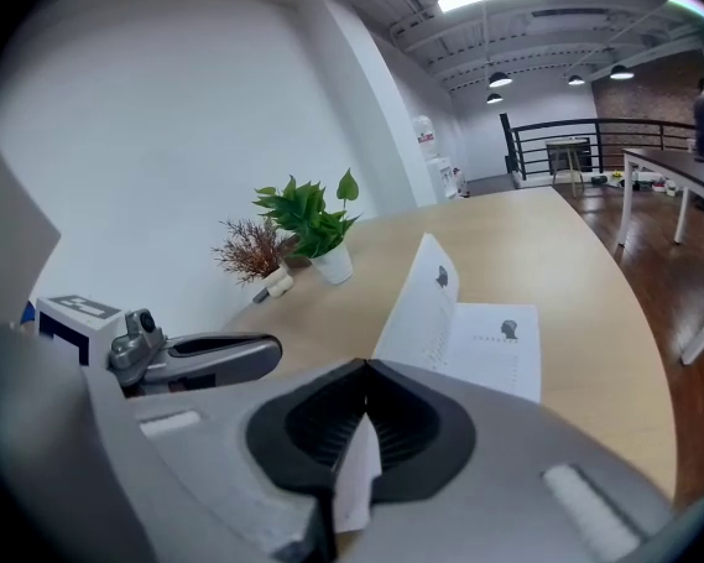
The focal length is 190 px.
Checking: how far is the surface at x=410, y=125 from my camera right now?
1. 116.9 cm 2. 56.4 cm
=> 1.
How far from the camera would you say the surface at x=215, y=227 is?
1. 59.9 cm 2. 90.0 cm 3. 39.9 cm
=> 1.
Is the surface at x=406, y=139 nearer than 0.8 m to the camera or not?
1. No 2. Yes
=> 1.
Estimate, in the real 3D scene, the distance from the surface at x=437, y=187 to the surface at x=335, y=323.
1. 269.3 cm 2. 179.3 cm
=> 2.
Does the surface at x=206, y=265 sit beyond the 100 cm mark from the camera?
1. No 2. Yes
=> 1.
